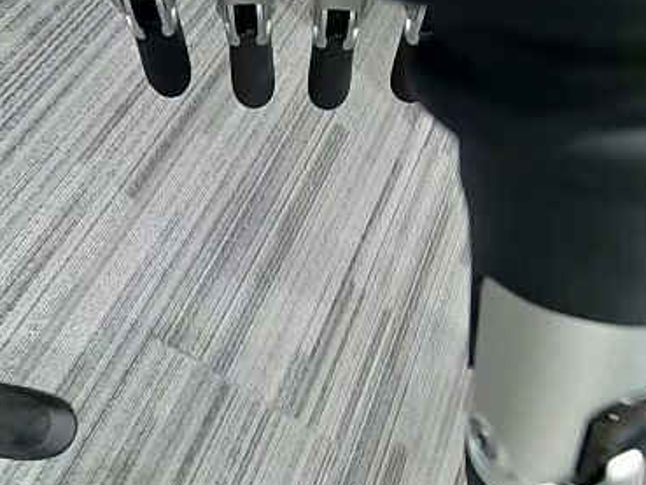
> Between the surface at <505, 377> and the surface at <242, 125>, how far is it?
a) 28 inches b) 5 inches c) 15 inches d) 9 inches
a
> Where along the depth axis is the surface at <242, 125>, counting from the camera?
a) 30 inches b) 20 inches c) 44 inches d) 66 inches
a
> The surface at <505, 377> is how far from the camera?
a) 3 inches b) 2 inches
a
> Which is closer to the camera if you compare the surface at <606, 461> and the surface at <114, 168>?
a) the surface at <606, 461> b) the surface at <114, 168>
a
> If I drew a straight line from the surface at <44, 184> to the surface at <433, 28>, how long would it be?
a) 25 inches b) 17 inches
a
